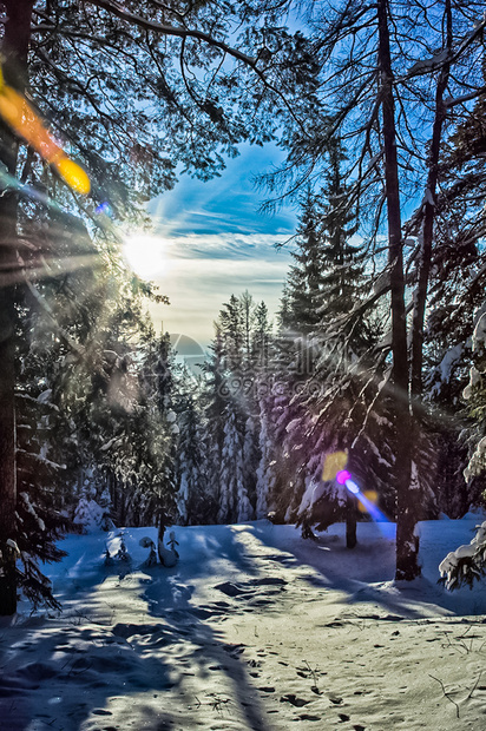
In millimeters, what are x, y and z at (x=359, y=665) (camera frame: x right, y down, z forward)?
(1233, 3186, 4992)

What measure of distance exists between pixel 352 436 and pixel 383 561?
4.13 m

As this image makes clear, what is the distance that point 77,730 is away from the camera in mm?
3066

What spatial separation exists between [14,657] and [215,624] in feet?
14.4

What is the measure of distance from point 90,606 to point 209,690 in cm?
580

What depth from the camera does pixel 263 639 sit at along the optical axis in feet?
22.4

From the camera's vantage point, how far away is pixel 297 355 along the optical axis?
63.3 ft

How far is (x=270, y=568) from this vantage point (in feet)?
46.3

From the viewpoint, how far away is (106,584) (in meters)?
12.4

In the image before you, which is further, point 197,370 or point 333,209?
point 197,370

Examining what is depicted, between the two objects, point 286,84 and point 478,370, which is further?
point 286,84

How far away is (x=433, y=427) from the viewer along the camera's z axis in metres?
11.4

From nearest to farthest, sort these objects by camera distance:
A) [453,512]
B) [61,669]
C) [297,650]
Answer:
[61,669] < [297,650] < [453,512]

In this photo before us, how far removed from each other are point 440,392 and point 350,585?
17.1ft

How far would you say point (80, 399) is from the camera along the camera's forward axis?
797 cm

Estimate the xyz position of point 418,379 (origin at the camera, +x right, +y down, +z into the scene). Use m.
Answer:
(3.91, 0.30, 10.50)

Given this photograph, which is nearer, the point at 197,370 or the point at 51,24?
the point at 51,24

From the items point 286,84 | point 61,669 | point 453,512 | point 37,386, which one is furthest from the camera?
point 453,512

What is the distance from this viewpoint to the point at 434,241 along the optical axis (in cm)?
1075

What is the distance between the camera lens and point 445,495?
35.9m

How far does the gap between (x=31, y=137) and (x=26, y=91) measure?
0.58m

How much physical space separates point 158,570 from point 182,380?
26.5 m

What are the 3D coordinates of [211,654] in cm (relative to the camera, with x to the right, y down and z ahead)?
(-36, 336, 546)
